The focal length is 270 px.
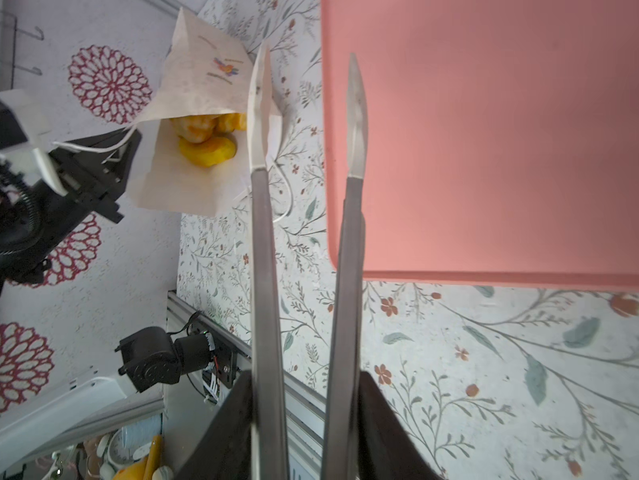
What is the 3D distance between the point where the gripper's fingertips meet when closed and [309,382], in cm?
27.7

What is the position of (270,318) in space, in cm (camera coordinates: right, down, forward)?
(-1.6, 2.3, 8.5)

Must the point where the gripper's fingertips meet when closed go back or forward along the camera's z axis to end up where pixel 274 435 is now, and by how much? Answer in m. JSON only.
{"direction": "back", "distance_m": 0.021}

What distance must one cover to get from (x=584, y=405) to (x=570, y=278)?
2.88 inches

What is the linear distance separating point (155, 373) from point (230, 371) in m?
0.119

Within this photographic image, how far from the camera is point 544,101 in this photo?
189 millimetres

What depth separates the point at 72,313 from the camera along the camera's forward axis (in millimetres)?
612

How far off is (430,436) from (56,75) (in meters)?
0.905

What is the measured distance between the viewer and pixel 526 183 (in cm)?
19.5

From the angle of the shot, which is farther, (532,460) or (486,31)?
(486,31)

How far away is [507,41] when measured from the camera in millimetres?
204

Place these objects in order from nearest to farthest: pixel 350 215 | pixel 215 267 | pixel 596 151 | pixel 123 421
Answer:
pixel 350 215, pixel 596 151, pixel 215 267, pixel 123 421

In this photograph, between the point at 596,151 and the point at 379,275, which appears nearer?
the point at 596,151

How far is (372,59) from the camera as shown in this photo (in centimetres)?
28.9

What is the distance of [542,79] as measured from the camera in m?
0.190

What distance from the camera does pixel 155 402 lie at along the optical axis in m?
0.749

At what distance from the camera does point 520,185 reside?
19.7 centimetres

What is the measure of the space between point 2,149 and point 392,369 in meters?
0.401

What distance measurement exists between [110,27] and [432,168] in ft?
2.753

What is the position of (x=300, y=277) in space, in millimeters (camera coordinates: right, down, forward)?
(-26, 47, 362)

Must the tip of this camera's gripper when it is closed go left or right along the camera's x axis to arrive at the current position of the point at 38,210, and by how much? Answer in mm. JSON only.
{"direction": "left", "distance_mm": 297}

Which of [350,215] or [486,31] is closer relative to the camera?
[350,215]

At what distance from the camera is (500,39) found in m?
0.207

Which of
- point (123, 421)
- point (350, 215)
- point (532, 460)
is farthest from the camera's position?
point (123, 421)

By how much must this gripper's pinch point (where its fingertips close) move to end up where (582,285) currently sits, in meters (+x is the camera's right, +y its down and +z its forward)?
(0.160, -0.023, 0.071)

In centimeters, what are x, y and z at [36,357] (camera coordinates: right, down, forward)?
(-63.5, 24.7, 57.5)

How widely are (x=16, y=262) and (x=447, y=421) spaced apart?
45.1 centimetres
